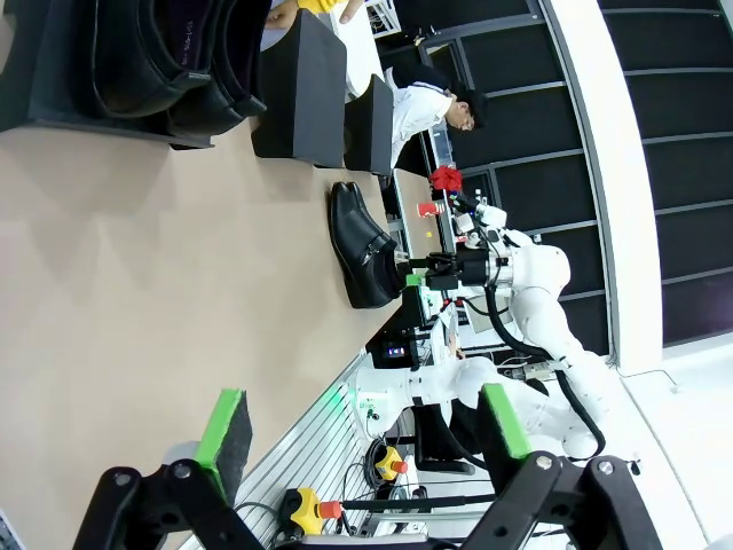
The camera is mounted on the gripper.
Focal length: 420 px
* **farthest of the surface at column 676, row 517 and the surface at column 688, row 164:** the surface at column 688, row 164
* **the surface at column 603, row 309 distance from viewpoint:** 427 cm
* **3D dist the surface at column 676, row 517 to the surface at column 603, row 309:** 276 cm
